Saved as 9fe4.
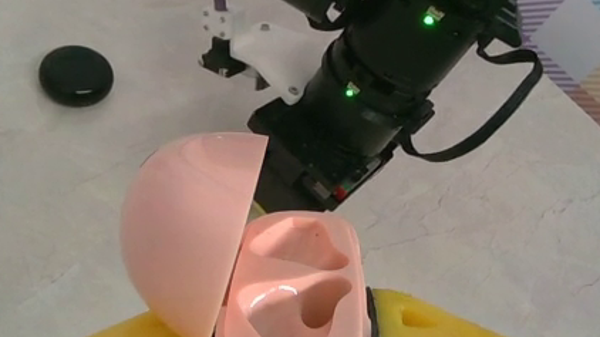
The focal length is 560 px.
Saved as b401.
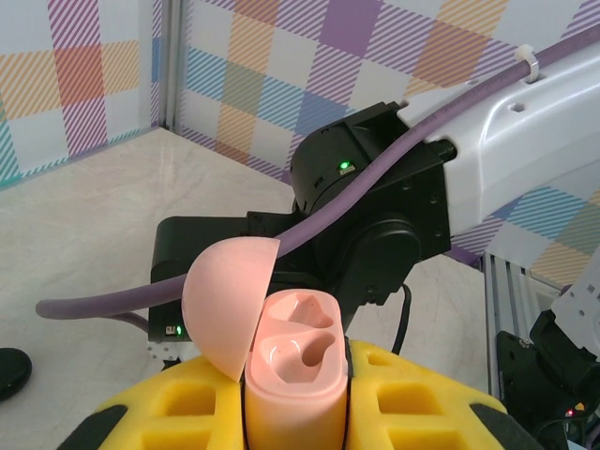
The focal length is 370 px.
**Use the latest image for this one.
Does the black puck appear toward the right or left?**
left

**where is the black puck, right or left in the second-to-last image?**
left

